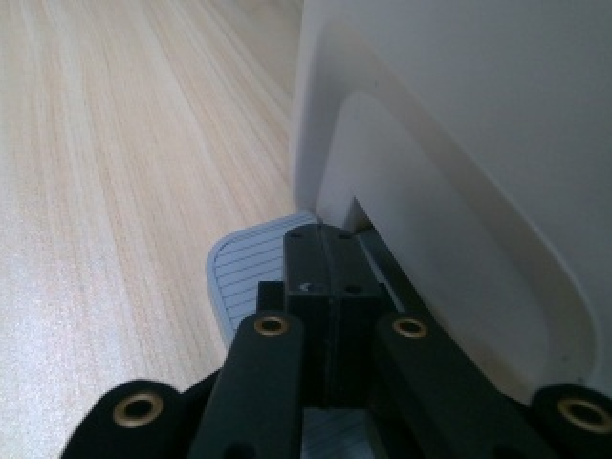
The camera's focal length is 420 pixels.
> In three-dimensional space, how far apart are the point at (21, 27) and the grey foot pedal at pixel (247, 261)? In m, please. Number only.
0.161
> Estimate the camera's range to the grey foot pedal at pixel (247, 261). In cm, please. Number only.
11.4
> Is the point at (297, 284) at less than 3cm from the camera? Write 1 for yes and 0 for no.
0
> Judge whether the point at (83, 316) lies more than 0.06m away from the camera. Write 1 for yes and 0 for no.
1
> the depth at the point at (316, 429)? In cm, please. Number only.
8.4
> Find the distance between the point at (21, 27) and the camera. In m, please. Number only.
0.175
